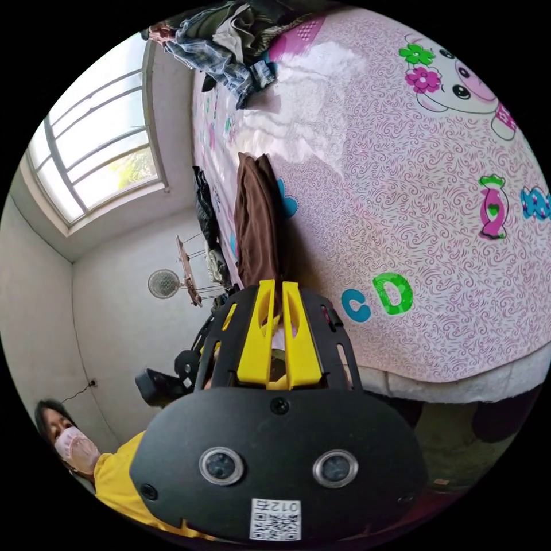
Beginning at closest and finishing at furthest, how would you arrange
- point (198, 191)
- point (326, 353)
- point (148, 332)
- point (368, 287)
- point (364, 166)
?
point (326, 353) < point (364, 166) < point (368, 287) < point (198, 191) < point (148, 332)

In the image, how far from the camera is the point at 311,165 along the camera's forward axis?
18.0 cm

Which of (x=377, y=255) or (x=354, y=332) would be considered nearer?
(x=377, y=255)

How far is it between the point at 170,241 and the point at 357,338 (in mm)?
2682

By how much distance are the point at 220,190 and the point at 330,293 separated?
2.471 ft

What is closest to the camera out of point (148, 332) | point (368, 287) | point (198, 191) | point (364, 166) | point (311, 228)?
point (364, 166)

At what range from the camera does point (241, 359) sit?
65 mm

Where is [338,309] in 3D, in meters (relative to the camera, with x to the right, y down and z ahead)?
(0.093, 0.041, 0.231)

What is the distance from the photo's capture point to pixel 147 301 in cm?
177.8

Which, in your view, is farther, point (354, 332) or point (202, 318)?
point (202, 318)

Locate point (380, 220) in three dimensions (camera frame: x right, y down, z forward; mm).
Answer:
(97, -58, 128)

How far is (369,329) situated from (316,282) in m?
0.111

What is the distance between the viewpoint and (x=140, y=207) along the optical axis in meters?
1.750

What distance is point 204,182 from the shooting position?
40.68 inches

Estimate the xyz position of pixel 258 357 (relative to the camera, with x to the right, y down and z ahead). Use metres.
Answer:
(-0.008, 0.033, 0.066)

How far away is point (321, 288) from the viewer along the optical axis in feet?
0.831

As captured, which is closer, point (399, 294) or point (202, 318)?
point (399, 294)

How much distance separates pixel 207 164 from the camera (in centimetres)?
82.3

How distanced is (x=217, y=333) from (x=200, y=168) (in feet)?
5.420

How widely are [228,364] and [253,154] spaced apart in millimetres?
399

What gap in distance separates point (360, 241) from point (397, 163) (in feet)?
0.294

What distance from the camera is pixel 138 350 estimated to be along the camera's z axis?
1536 mm

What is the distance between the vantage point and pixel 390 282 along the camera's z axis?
14.0cm
